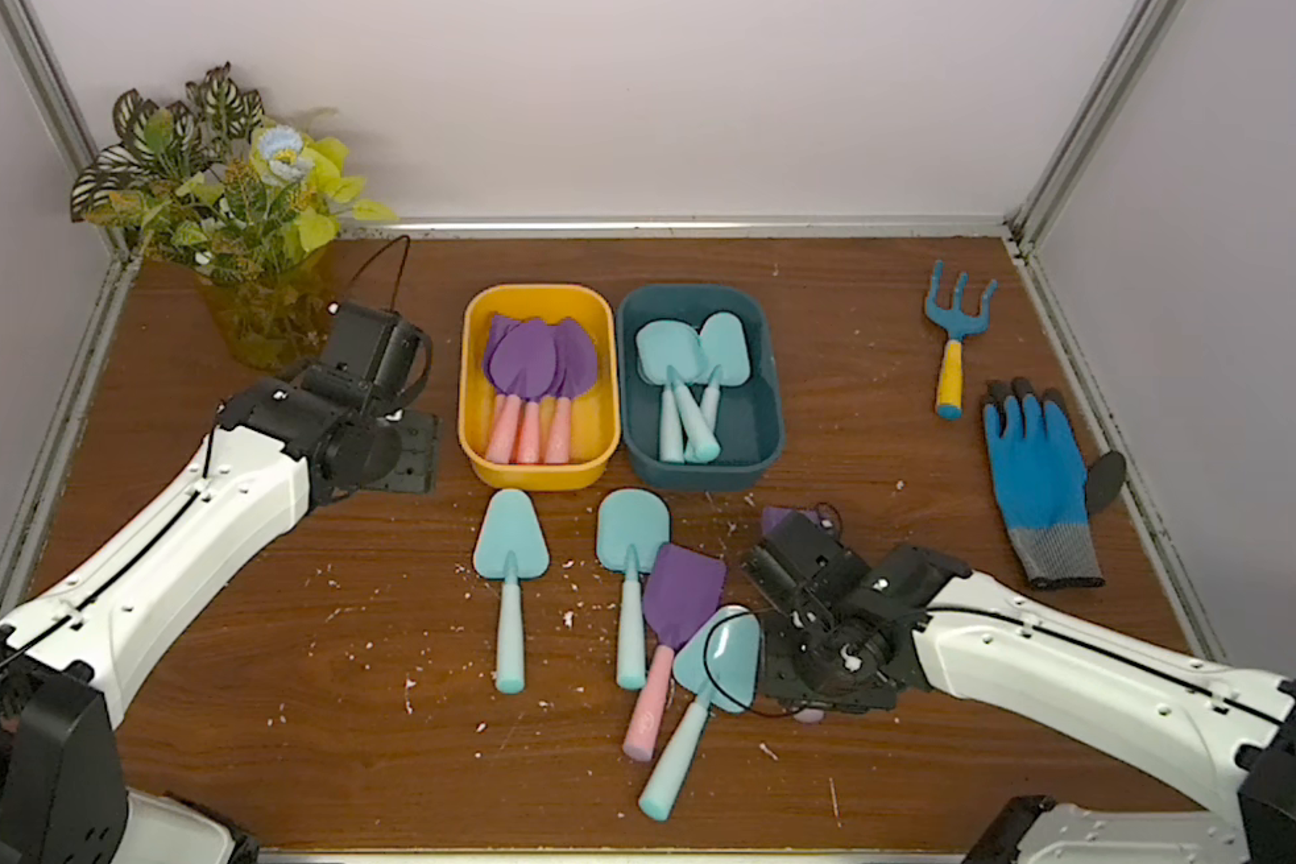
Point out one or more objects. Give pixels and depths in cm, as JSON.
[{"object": "teal shovel eleventh", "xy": [723, 337], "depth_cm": 108.9}, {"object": "dark teal storage box", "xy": [753, 428], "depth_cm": 102.7}, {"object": "purple shovel pink handle", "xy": [571, 351], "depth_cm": 109.0}, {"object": "potted green plant vase", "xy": [257, 210], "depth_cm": 99.0}, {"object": "blue grey garden glove", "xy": [1051, 491], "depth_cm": 97.9}, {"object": "blue yellow garden rake", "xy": [956, 322], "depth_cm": 112.7}]
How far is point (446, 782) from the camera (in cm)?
82.1
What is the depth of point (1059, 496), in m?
0.969
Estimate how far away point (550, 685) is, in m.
0.867
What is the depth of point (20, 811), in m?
0.419
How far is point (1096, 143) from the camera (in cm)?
111.4
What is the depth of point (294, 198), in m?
0.911
